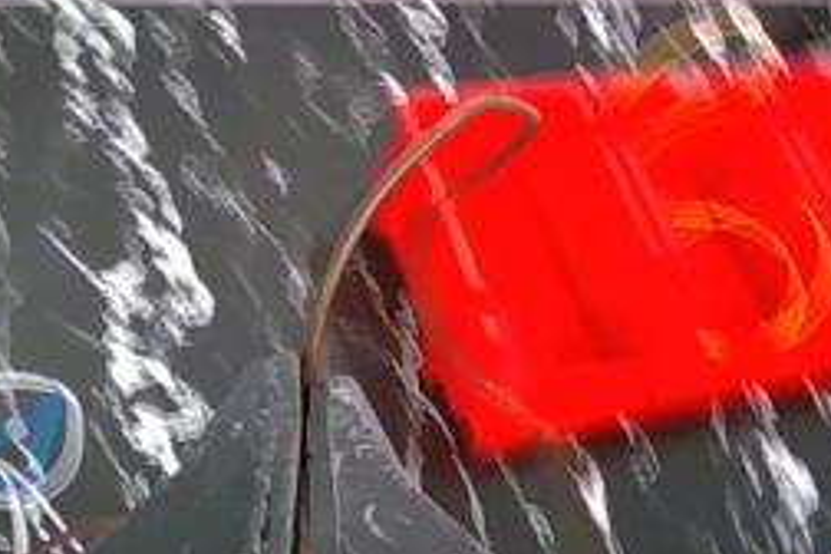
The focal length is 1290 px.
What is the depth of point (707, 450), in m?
0.706
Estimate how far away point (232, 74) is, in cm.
75.0
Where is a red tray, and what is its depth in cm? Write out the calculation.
Pixel: (601, 285)
Edge pixels: (727, 72), (791, 382)
Size in the image = √((791 − 727)² + (382 − 72)²) = 317 px
Physical size ≈ 18.3 cm
Depth = focal length × physical size ÷ size in the image = 1290 × 18.3 ÷ 317 = 74.5 cm
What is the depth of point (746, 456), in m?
0.711
